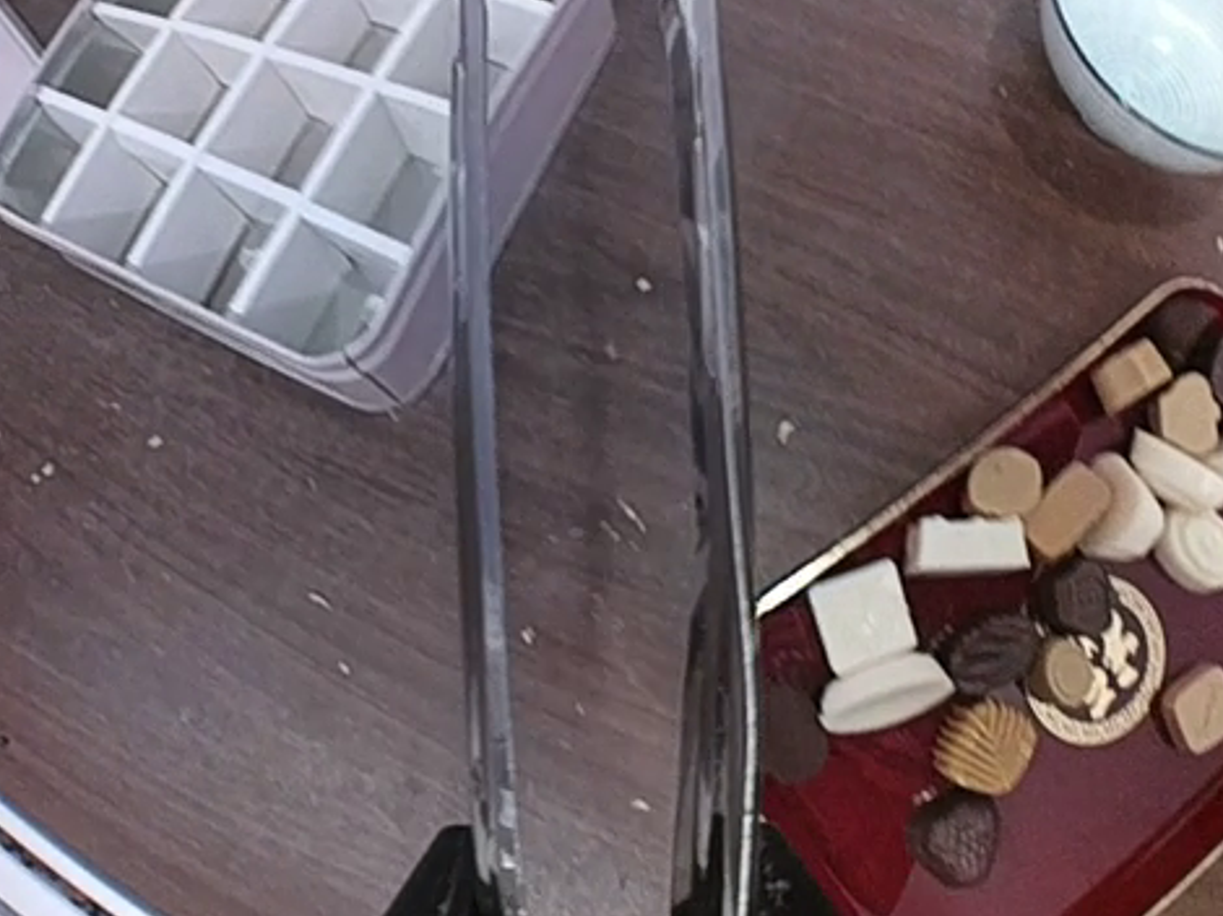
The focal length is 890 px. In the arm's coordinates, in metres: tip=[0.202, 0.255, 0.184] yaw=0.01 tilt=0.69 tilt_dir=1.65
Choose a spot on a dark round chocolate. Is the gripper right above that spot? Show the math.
Dark round chocolate: at (956, 826)
Spot straight below the gripper: (648, 721)
Gap right in the image ≈ 0.092 m
Gap up in the image ≈ -0.038 m
Image right, in the arm's axes = (cos(yaw), sin(yaw)) = (cos(0.01), sin(0.01)) = (1.000, 0.010)
Image up, in the arm's axes = (-sin(yaw), cos(yaw)) = (-0.010, 1.000)
Move = gap right × image right + gap up × image up = 0.092 × (1.000, 0.010) + (-0.038) × (-0.010, 1.000) = (0.092, -0.037) m
New position = tip + move = (0.202, 0.255) + (0.092, -0.037) = (0.294, 0.218) m
Distance to move = √(0.092² + (-0.037)²) = 0.099 m
Lined up (within 0.02 m)? 0.099 ≥ 0.02, so no
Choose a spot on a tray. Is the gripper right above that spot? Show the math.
Tray: at (1112, 826)
Spot straight below the gripper: (648, 721)
Gap right in the image ≈ 0.156 m
Gap up in the image ≈ -0.053 m
Image right, in the arm's axes = (cos(yaw), sin(yaw)) = (cos(0.01), sin(0.01)) = (1.000, 0.010)
Image up, in the arm's axes = (-sin(yaw), cos(yaw)) = (-0.010, 1.000)
Move = gap right × image right + gap up × image up = 0.156 × (1.000, 0.010) + (-0.053) × (-0.010, 1.000) = (0.157, -0.051) m
New position = tip + move = (0.202, 0.255) + (0.157, -0.051) = (0.359, 0.204) m
Distance to move = √(0.157² + (-0.051)²) = 0.165 m
Lined up (within 0.02 m)? 0.165 ≥ 0.02, so no
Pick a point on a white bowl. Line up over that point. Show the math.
White bowl: at (1174, 55)
Spot straight below the gripper: (648, 721)
Gap right in the image ≈ 0.218 m
Gap up in the image ≈ 0.225 m
Image right, in the arm's axes = (cos(yaw), sin(yaw)) = (cos(0.01), sin(0.01)) = (1.000, 0.010)
Image up, in the arm's axes = (-sin(yaw), cos(yaw)) = (-0.010, 1.000)
Move = gap right × image right + gap up × image up = 0.218 × (1.000, 0.010) + 0.225 × (-0.010, 1.000) = (0.216, 0.227) m
New position = tip + move = (0.202, 0.255) + (0.216, 0.227) = (0.418, 0.482) m
Distance to move = √(0.216² + 0.227²) = 0.313 m
Lined up already (within 0.02 m)? 0.313 ≥ 0.02, so no
